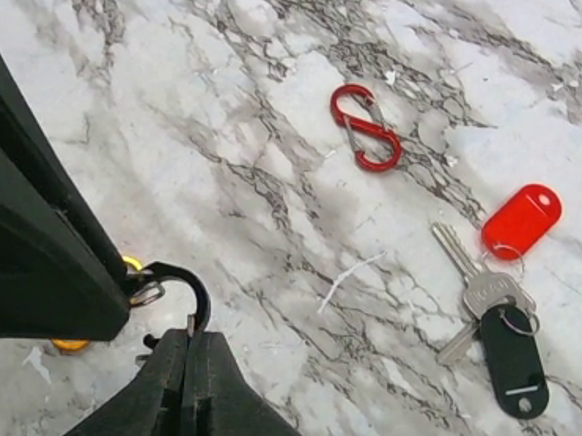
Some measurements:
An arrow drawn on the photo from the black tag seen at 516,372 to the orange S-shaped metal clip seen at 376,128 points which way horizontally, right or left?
left
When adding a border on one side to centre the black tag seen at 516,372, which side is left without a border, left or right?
left
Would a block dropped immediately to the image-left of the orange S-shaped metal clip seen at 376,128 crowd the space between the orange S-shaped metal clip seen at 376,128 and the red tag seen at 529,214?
no
